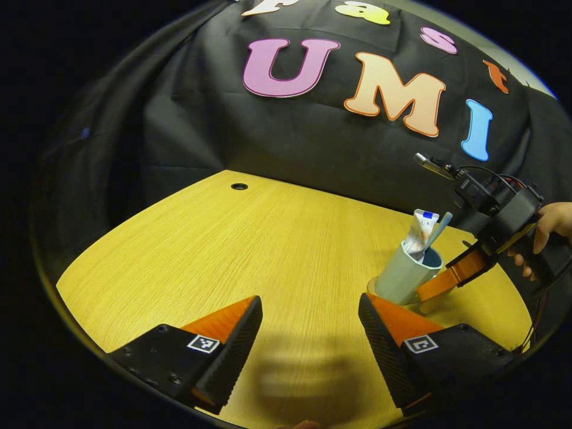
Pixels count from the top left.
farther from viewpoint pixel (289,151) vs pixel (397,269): pixel (289,151)
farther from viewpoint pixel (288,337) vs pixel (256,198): pixel (256,198)
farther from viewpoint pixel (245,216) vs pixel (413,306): pixel (245,216)
